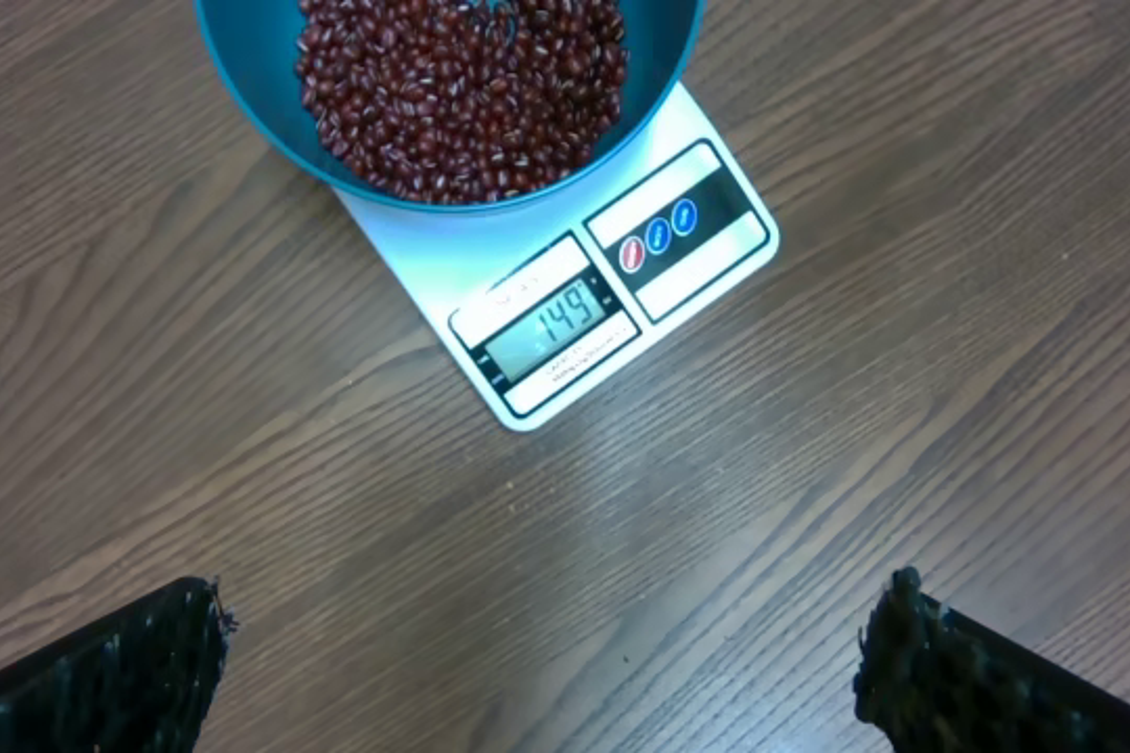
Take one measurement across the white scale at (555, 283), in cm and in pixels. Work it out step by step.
True size ≈ 15.2 cm
Edges: (427, 318), (708, 120)
Apparent size = √((708 - 427)² + (318 - 120)²) = 344 px
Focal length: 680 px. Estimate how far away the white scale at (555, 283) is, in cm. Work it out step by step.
Distance from the camera = focal length · true size / apparent size = 680 · 15.2 / 344 = 30.0 cm
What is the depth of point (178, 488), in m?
0.313
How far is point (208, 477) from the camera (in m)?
0.314
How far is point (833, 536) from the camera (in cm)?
31.8
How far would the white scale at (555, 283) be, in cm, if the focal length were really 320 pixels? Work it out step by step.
Distance from the camera = focal length · true size / apparent size = 320 · 15.2 / 344 = 14.1 cm
